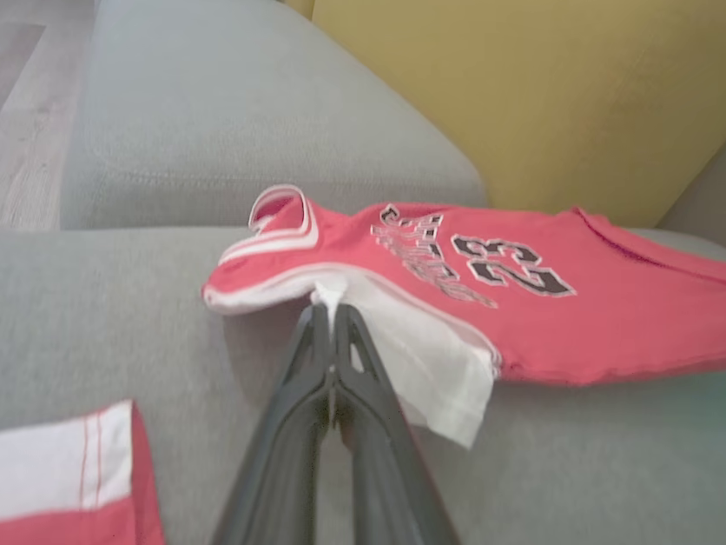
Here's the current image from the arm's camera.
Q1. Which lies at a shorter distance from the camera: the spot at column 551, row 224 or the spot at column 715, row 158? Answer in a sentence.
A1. Between the spot at column 551, row 224 and the spot at column 715, row 158, the one closer to the camera is the spot at column 551, row 224.

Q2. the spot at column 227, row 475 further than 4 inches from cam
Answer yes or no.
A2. Yes

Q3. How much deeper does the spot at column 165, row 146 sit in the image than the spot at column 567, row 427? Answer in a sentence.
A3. The depth gap between the spot at column 567, row 427 and the farther spot at column 165, row 146 is 7.9 inches.

